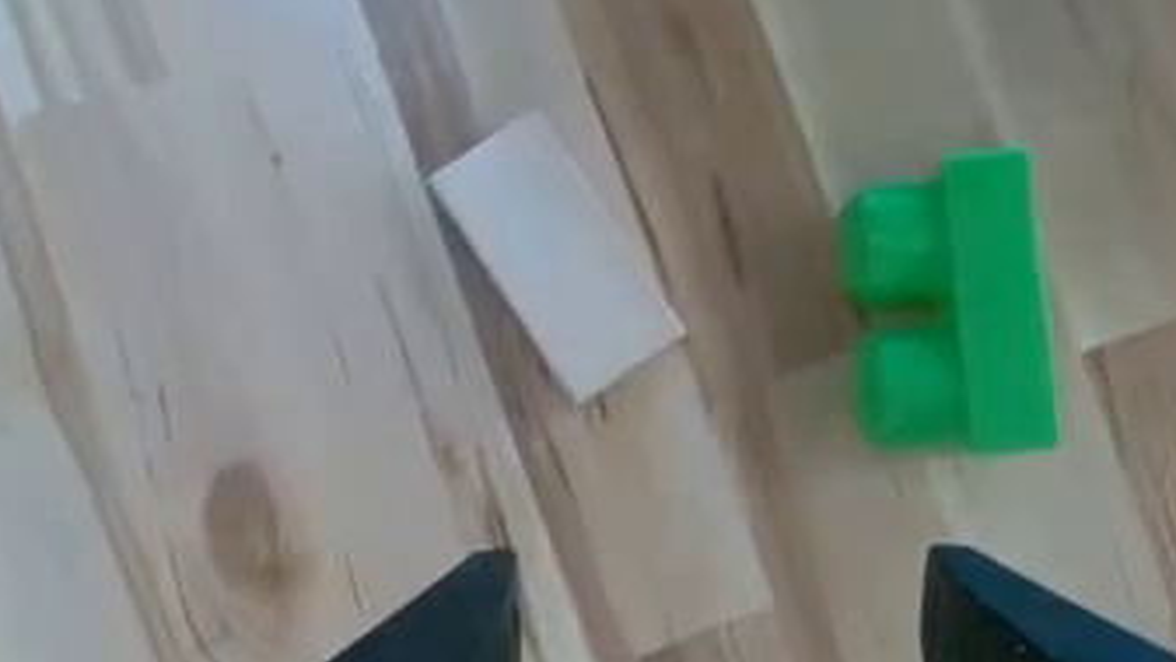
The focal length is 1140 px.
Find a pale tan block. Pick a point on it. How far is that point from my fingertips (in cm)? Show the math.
Where the fingertips would meet: pixel (733, 596), depth: about 10.9 cm
Pale tan block: pixel (554, 264), depth: about 25.3 cm
Forward = object depth - fingertip depth = 25.3 - 10.9 = 14.4 cm
Right of the fingertips: about -2.6 cm
Down from the fingertips: about -4.9 cm
Straight-line distance = sqrt(forward^2 + right^2 + down^2) = sqrt(14.4^2 + (-2.6)^2 + (-4.9)^2) = 15.4 cm
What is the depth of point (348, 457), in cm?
26.4
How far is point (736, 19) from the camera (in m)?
0.271
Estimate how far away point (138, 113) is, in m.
0.267
